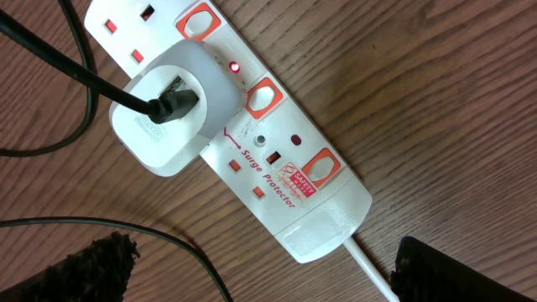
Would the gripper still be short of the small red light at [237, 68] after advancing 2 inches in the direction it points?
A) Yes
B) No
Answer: A)
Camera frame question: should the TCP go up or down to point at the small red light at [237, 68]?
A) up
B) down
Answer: A)
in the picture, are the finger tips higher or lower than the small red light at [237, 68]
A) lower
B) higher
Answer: A)
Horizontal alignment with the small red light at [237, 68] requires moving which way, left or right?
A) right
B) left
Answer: B)
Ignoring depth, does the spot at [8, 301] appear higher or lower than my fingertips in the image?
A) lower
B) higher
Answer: A)
